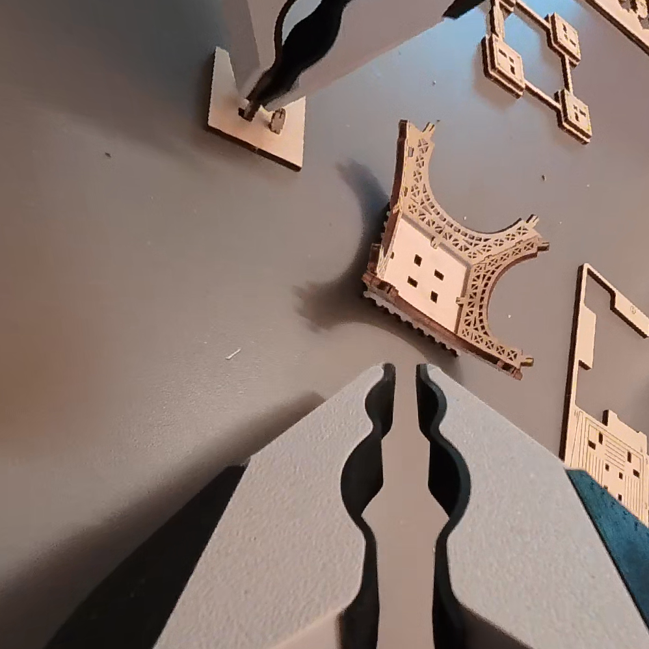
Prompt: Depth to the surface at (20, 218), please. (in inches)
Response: Approximately 6 in.

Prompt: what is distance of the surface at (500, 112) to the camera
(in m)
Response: 0.28 m or so.

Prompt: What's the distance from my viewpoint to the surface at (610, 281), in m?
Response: The camera is 0.28 m from the surface at (610, 281).

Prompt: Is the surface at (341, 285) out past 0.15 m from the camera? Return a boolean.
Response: true

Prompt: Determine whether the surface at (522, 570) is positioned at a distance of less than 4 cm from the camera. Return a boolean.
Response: false

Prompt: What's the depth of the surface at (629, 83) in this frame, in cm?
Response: I'd estimate 38 cm.

